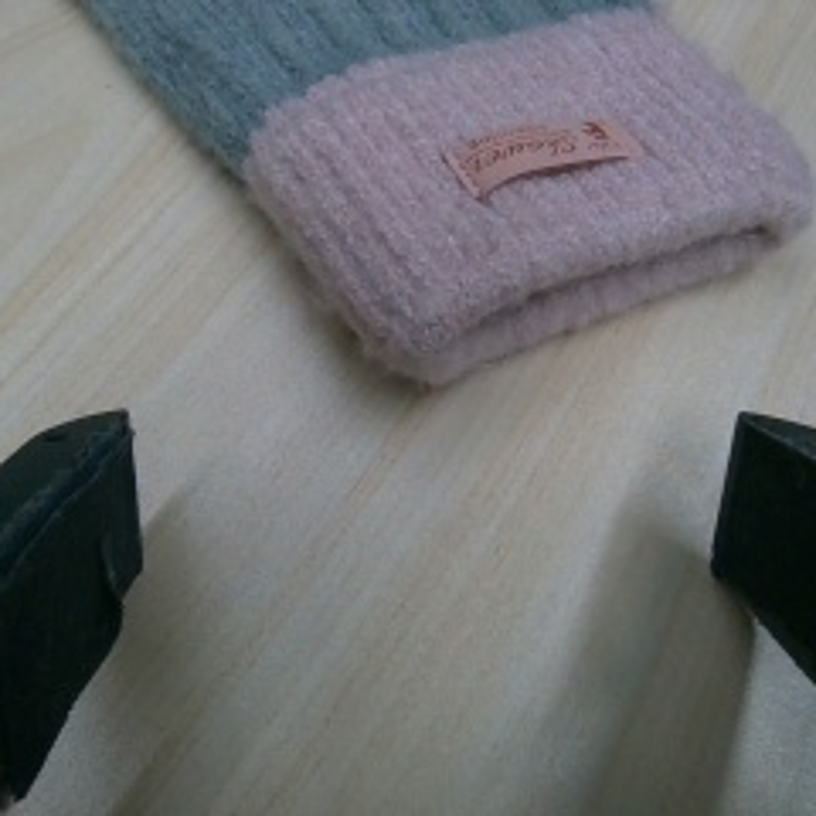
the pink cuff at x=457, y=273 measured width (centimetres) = 5.2
